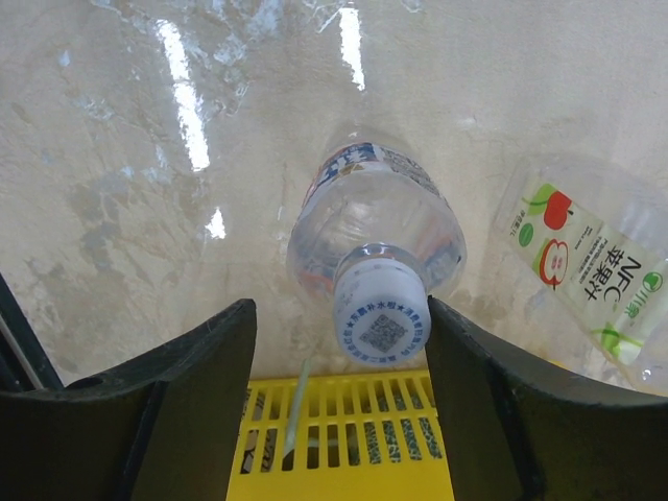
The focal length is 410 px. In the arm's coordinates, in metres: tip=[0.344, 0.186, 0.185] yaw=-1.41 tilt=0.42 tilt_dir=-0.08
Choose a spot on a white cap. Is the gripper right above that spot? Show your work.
White cap: pixel (381, 310)
Where the gripper would land: (338, 306)
Error right in the picture ≈ 0.009 m
Error up in the picture ≈ 0.014 m
Picture right, in the arm's axes = (cos(yaw), sin(yaw)) = (cos(-1.41), sin(-1.41)) = (0.160, -0.987)
Picture up, in the arm's axes = (-sin(yaw), cos(yaw)) = (0.987, 0.160)
Move = error right × picture right + error up × picture up = 0.009 × (0.160, -0.987) + 0.014 × (0.987, 0.160) = (0.015, -0.007) m
New position = tip + move = (0.344, 0.186) + (0.015, -0.007) = (0.359, 0.179) m
Length of the move = √(0.015² + (-0.007)²) = 0.017 m
Lined up (within 0.02 m)? 0.017 < 0.02, so yes
